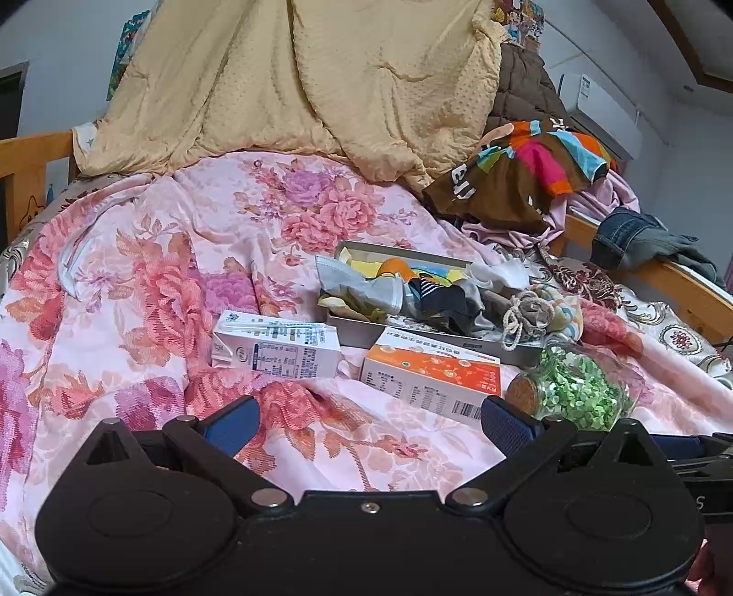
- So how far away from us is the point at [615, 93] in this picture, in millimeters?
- About 1473 millimeters.
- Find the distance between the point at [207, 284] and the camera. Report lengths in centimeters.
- About 39.0 centimeters.
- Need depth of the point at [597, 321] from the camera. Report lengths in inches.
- About 18.0 inches.
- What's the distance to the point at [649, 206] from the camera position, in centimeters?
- About 207.8 centimeters.
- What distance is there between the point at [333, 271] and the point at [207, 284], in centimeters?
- About 15.9 centimeters.
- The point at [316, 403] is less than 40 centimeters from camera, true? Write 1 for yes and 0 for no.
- 1
